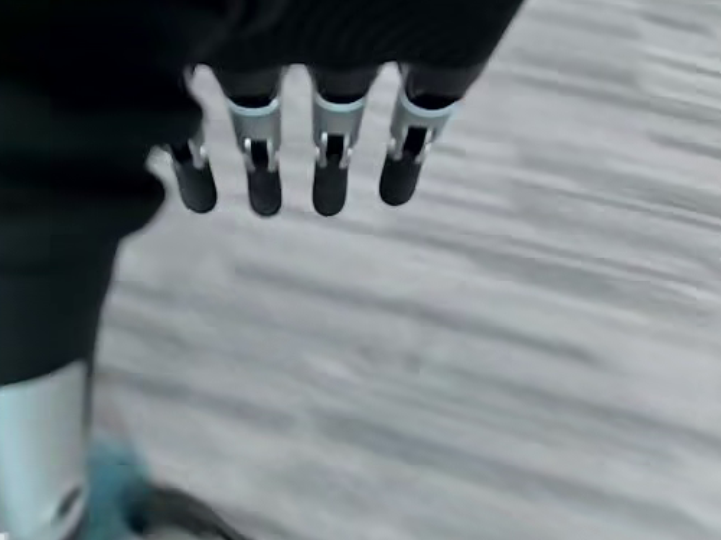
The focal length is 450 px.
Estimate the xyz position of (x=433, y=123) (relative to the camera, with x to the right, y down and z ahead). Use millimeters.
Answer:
(18, -38, 121)

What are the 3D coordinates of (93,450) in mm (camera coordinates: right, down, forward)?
(-292, 197, 465)

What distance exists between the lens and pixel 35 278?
0.185 feet

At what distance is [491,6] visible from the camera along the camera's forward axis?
7.6cm

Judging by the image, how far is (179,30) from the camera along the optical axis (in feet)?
0.18

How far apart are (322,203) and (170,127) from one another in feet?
0.43

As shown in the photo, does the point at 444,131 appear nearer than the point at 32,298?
No

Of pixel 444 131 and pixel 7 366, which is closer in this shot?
pixel 7 366

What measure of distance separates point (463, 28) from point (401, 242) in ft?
1.62

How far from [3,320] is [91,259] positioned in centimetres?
1.4

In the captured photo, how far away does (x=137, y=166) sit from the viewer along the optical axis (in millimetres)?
61

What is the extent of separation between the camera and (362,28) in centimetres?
7.4

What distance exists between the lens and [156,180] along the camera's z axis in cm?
6.4

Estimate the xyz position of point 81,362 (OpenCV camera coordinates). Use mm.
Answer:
(-46, 15, 71)

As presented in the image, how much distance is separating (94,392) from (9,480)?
50.6 centimetres

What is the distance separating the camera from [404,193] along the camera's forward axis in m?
0.17

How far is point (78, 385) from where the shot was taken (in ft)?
0.24

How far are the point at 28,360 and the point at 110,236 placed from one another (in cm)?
2.1

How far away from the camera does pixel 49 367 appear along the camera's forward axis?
0.06 metres
